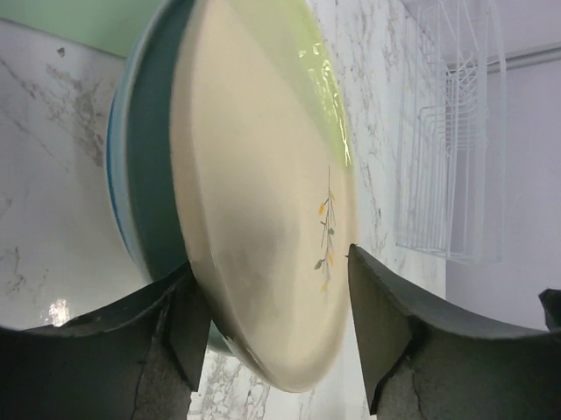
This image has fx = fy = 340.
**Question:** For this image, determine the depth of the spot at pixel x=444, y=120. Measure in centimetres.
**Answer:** 75.6 cm

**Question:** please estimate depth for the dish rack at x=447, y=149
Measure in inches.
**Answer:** 31.0 in

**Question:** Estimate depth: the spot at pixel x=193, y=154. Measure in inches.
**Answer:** 4.5 in

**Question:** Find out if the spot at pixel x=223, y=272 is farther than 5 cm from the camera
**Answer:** yes

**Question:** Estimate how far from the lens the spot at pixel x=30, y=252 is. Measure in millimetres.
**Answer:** 143 mm

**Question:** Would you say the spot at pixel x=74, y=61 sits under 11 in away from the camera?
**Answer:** yes

